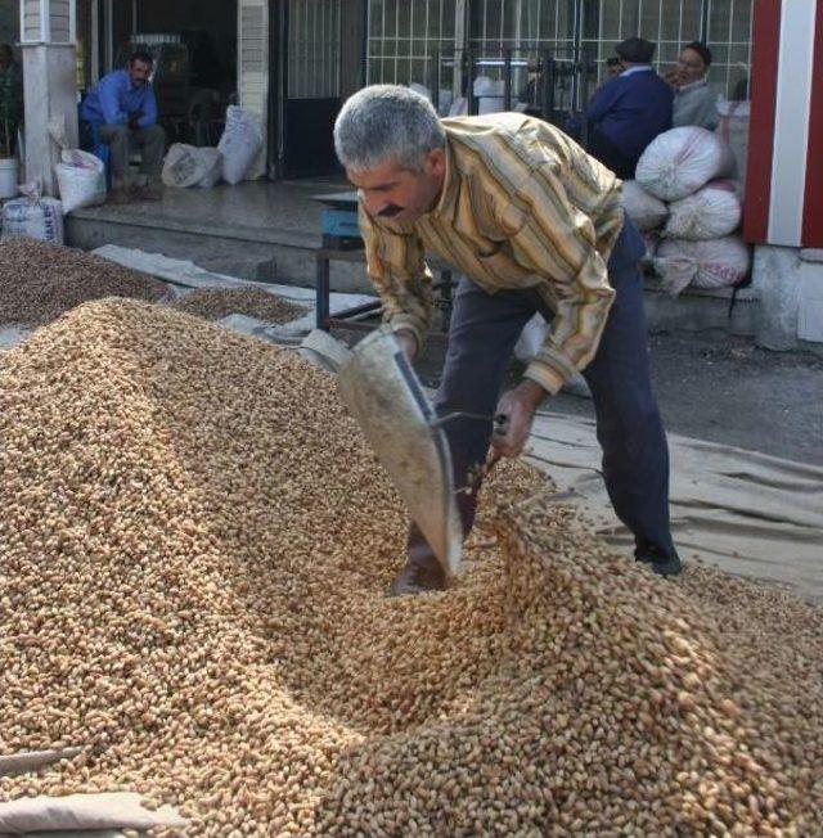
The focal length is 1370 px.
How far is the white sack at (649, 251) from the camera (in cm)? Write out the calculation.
Opposite edges: (649, 232), (650, 267)
Real size ≈ 16.5 cm
Size in the image = sqrt((650 - 649)^2 + (267 - 232)^2) = 35 px
Depth = focal length * real size / size in the image = 1370 * 16.5 / 35 = 645.9 cm
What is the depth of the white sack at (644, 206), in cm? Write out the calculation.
Opposite edges: (622, 184), (666, 218)
Real size ≈ 25.6 cm
Size in the image = sqrt((666 - 622)^2 + (218 - 184)^2) = 56 px
Depth = focal length * real size / size in the image = 1370 * 25.6 / 56 = 626.3 cm
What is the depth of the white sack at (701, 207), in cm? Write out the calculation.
Opposite edges: (668, 211), (742, 211)
Real size ≈ 33.5 cm
Size in the image = 742 - 668 = 74 px
Depth = focal length * real size / size in the image = 1370 * 33.5 / 74 = 620.2 cm
